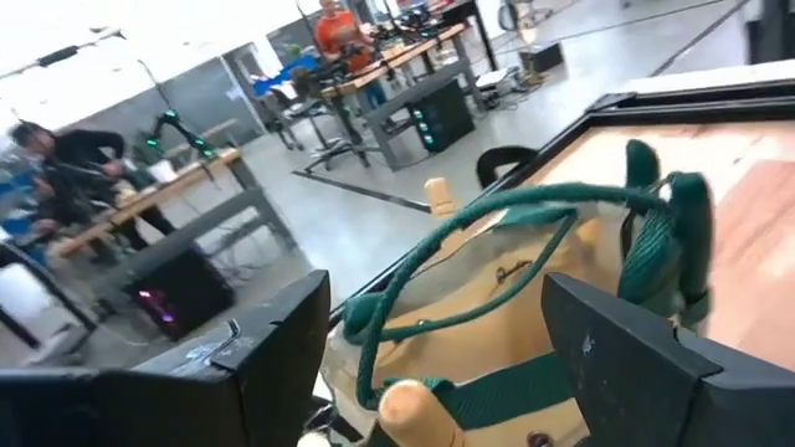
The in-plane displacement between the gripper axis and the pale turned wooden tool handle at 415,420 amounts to 0.6 centimeters to the left and 3.5 centimeters down.
